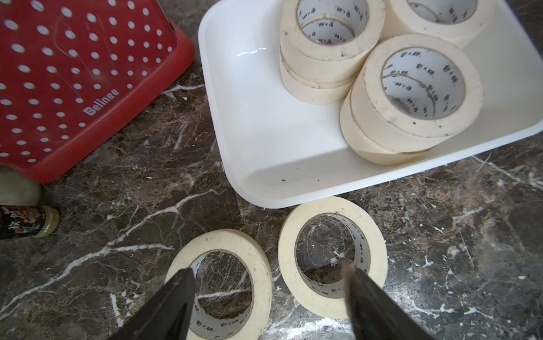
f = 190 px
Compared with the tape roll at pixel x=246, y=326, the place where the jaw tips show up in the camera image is higher.
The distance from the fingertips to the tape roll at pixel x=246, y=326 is 6 inches.
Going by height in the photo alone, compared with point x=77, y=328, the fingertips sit higher.
